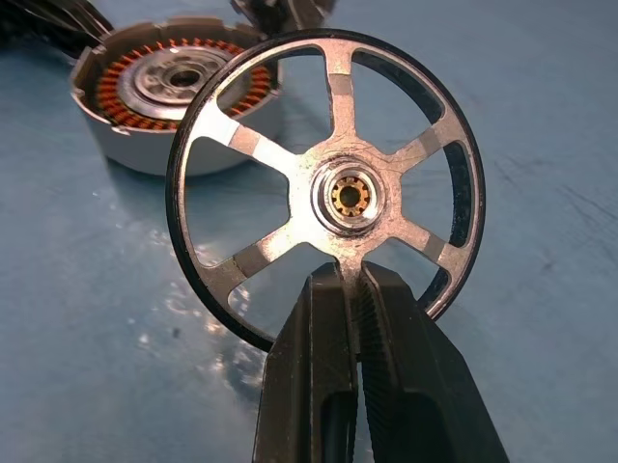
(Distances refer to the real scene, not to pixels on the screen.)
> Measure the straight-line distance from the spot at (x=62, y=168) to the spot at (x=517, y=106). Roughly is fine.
Approx. 10 in.
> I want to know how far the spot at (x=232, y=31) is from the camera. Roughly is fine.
Approx. 8 in.
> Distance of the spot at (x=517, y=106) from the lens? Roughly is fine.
Approx. 9 in.
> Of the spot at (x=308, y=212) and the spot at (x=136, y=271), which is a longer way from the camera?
The spot at (x=136, y=271).
